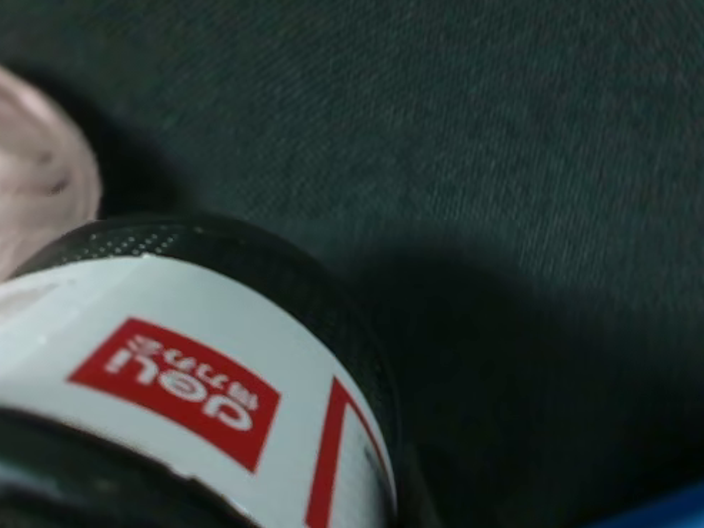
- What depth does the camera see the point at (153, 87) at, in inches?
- About 9.4 inches.
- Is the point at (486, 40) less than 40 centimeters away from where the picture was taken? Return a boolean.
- True
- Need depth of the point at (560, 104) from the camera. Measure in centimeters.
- About 22.9 centimeters.
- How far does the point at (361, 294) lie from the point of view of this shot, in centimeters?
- About 23.9 centimeters.
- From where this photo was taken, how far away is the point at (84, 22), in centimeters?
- About 23.8 centimeters.
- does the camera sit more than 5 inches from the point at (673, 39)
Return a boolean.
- True
